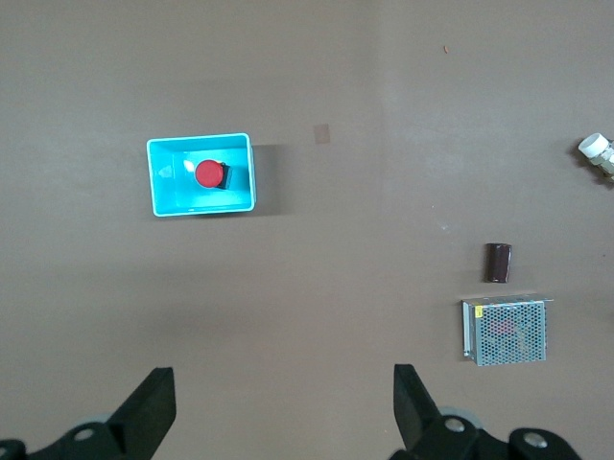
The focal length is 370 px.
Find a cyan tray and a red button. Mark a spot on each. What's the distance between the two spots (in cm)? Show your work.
Cyan tray: at (155, 178), depth ≈ 52.6 cm
Red button: at (210, 172), depth ≈ 51.1 cm
Gap in the image plane ≈ 8.2 cm
Depth gap = 52.6 - 51.1 = 1.5 cm
Total distance = √(gap in the image plane² + depth gap²) = √(8.2² + 1.5²) = 8.3 cm
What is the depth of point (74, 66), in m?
0.570
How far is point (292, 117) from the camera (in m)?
0.579
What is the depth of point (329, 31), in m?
0.565
